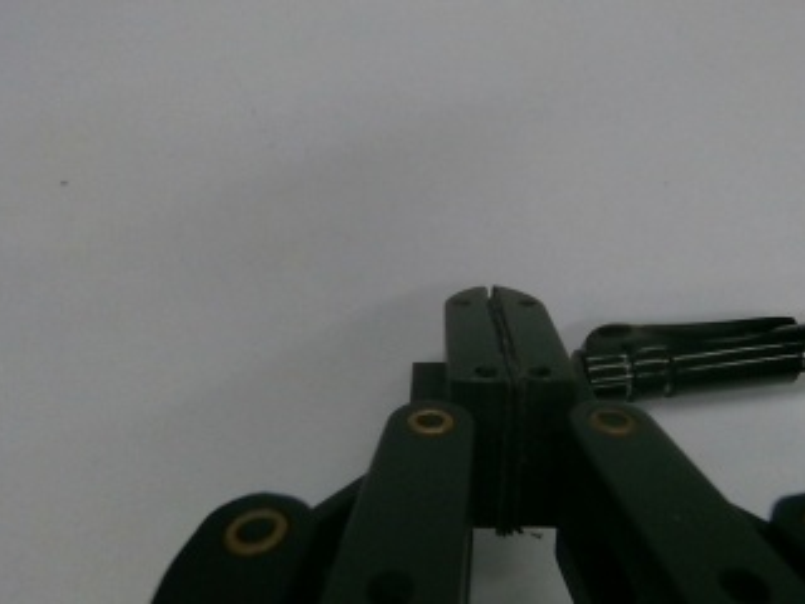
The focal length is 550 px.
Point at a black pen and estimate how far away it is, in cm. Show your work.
Pixel: (650, 361)
Endpoints: (771, 317), (774, 380)
Span in pixels = √((774 - 771)² + (380 - 317)²) = 63 px
Actual span ≈ 1.3 cm
Distance from the camera = focal length · actual span / span in pixels = 550 · 1.3 / 63 = 11.3 cm
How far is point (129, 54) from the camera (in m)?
0.155
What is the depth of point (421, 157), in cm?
14.0
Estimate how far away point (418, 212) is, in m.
0.133
